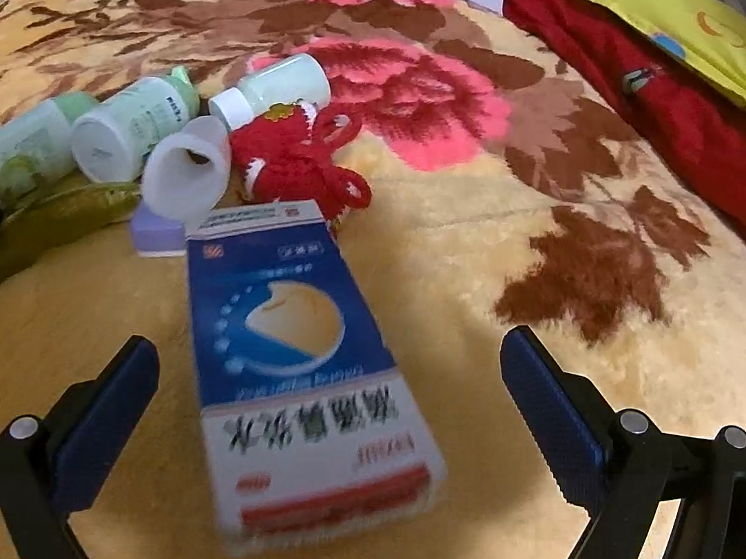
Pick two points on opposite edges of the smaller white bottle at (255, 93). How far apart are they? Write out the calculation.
True size ≈ 7.3 cm
Edge pixels: (209, 106), (326, 76)
Apparent size = √((326 - 209)² + (106 - 76)²) = 121 px
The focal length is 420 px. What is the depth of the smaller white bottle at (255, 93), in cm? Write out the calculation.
Depth = focal length × true size / apparent size = 420 × 7.3 / 121 = 25.3 cm
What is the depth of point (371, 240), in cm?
19.4
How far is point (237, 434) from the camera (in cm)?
8.5
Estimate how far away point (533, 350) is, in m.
0.093
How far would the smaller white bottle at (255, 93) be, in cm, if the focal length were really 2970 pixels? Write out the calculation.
Depth = focal length × true size / apparent size = 2970 × 7.3 / 121 = 179.2 cm
